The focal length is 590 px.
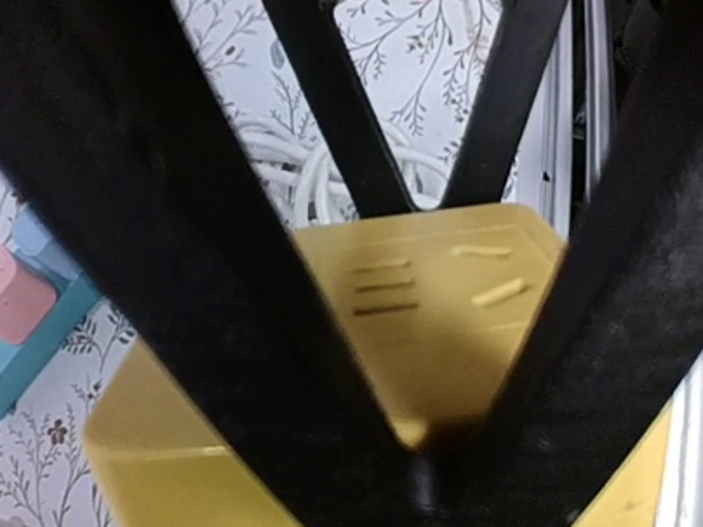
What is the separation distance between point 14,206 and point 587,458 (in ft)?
1.33

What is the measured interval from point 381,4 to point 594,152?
0.586 ft

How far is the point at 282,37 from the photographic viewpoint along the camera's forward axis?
108mm

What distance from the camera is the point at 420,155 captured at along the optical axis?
345 mm

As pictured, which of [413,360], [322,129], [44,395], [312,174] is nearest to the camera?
[413,360]

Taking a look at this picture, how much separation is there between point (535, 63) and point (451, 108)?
0.26 meters

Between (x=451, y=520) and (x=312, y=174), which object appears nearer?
(x=451, y=520)

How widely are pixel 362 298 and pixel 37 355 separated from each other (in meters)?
0.31

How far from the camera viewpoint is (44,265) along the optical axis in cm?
28.6

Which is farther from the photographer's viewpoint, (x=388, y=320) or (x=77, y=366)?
(x=77, y=366)

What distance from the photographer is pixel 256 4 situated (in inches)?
15.66

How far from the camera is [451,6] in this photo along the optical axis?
38.3cm

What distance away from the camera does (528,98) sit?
10.7 cm

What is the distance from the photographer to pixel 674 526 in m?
0.26

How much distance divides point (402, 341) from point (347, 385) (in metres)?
0.02

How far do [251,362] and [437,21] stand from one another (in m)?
0.39

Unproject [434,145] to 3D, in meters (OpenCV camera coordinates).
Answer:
(0.049, -0.071, 0.348)

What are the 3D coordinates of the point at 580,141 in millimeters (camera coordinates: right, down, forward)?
(145, -77, 352)

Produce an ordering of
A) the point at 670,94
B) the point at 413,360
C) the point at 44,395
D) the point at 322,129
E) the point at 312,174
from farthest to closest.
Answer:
the point at 44,395 → the point at 312,174 → the point at 322,129 → the point at 413,360 → the point at 670,94

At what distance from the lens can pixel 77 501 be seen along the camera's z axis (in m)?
0.30

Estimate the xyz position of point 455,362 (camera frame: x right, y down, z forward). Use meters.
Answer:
(0.009, 0.009, 0.053)

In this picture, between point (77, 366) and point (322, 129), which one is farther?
point (77, 366)

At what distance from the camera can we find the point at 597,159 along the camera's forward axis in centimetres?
34.6
